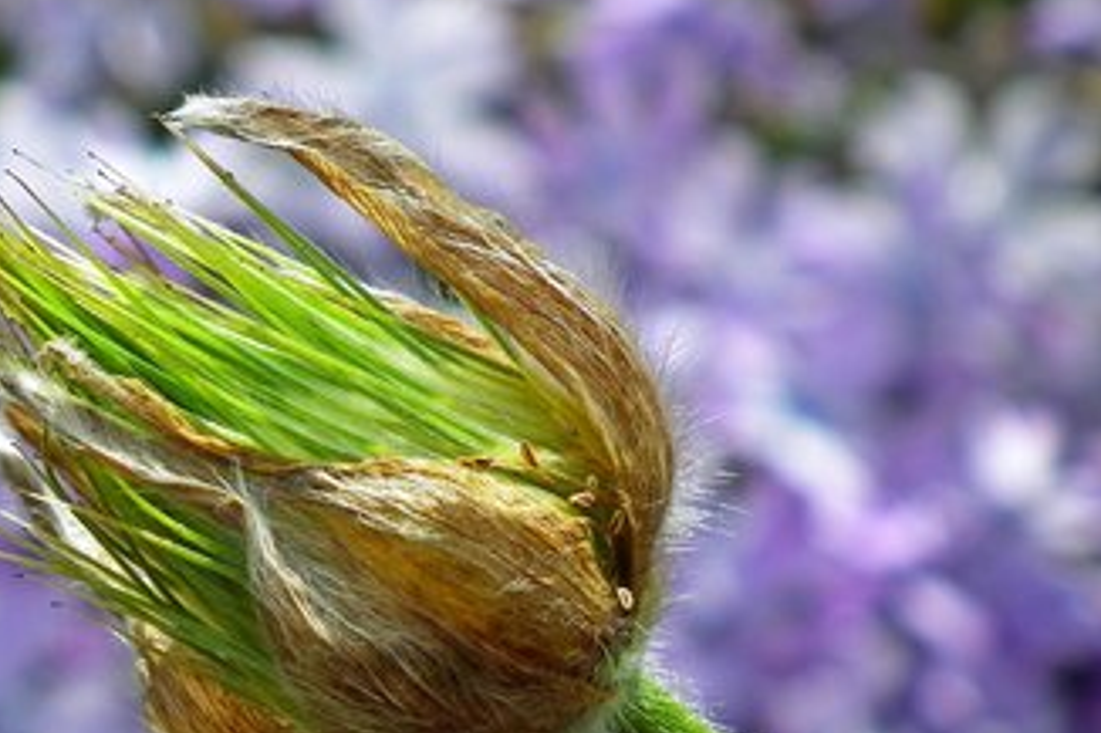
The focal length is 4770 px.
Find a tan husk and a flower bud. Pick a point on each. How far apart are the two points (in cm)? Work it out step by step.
Tan husk: pixel (501, 302), depth: about 18.3 cm
Flower bud: pixel (329, 477), depth: about 17.6 cm
Gap in the image plane: about 0.9 cm
Depth gap = 18.3 - 17.6 = 0.7 cm
Total distance = sqrt(gap in the image plane^2 + depth gap^2) = sqrt(0.9^2 + 0.7^2) = 1.1 cm
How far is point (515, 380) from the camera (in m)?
0.18
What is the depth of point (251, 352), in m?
0.18
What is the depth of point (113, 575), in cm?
18.0
